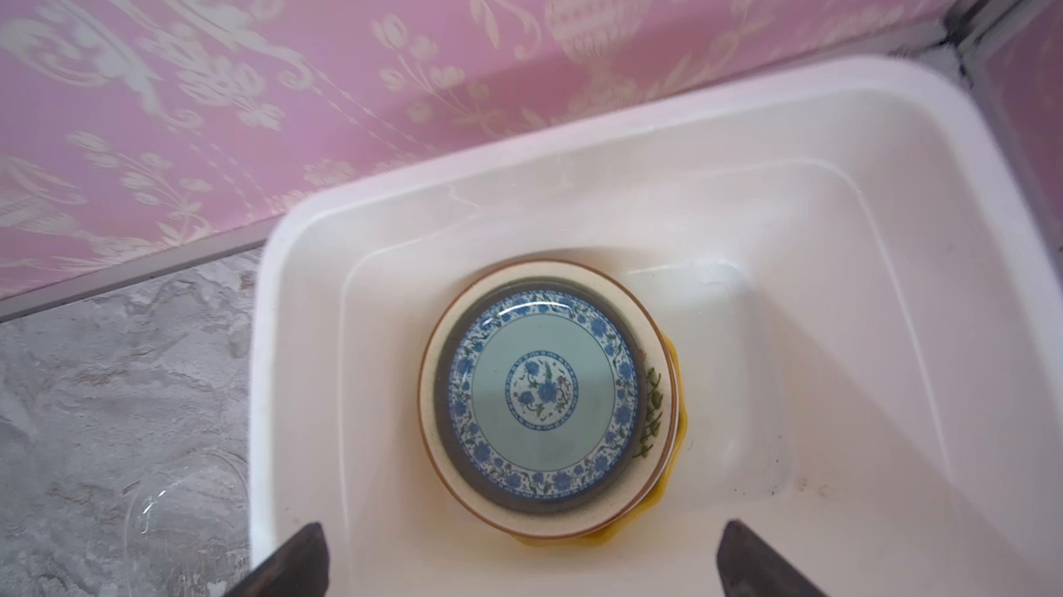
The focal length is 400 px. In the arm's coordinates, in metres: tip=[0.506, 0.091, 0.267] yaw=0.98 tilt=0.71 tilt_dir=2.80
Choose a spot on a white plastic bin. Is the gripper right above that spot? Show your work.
White plastic bin: pixel (906, 353)
Where the gripper would land: (572, 458)
Gap right in the image ≈ 0.167 m
Gap up in the image ≈ 0.055 m
Image right, in the arm's axes = (cos(yaw), sin(yaw)) = (cos(0.98), sin(0.98)) = (0.557, 0.830)
Image up, in the arm's axes = (-sin(yaw), cos(yaw)) = (-0.830, 0.557)
Move = gap right × image right + gap up × image up = 0.167 × (0.557, 0.830) + 0.055 × (-0.830, 0.557) = (0.047, 0.169) m
Goal = tip + move = (0.506, 0.091) + (0.047, 0.169) = (0.553, 0.260) m
Distance to move = √(0.047² + 0.169²) = 0.175 m
Lined up (within 0.02 m)? 0.175 ≥ 0.02, so no
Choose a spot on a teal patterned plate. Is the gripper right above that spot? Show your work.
Teal patterned plate: pixel (542, 390)
Where the gripper would land: (572, 458)
Gap right in the image ≈ -0.021 m
Gap up in the image ≈ 0.045 m
Image right, in the arm's axes = (cos(yaw), sin(yaw)) = (cos(0.98), sin(0.98)) = (0.557, 0.830)
Image up, in the arm's axes = (-sin(yaw), cos(yaw)) = (-0.830, 0.557)
Move = gap right × image right + gap up × image up = -0.021 × (0.557, 0.830) + 0.045 × (-0.830, 0.557) = (-0.049, 0.008) m
Goal = tip + move = (0.506, 0.091) + (-0.049, 0.008) = (0.457, 0.099) m
Distance to move = √((-0.049)² + 0.008²) = 0.050 m
Lined up (within 0.02 m)? 0.050 ≥ 0.02, so no
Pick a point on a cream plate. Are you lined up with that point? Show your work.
Cream plate: pixel (539, 523)
Where the gripper would land: (572, 458)
Gap right in the image ≈ -0.022 m
Gap up in the image ≈ -0.037 m
Image right, in the arm's axes = (cos(yaw), sin(yaw)) = (cos(0.98), sin(0.98)) = (0.557, 0.830)
Image up, in the arm's axes = (-sin(yaw), cos(yaw)) = (-0.830, 0.557)
Move = gap right × image right + gap up × image up = -0.022 × (0.557, 0.830) + (-0.037) × (-0.830, 0.557) = (0.018, -0.039) m
Goal = tip + move = (0.506, 0.091) + (0.018, -0.039) = (0.524, 0.052) m
Distance to move = √(0.018² + (-0.039)²) = 0.043 m
Lined up (within 0.02 m)? 0.043 ≥ 0.02, so no
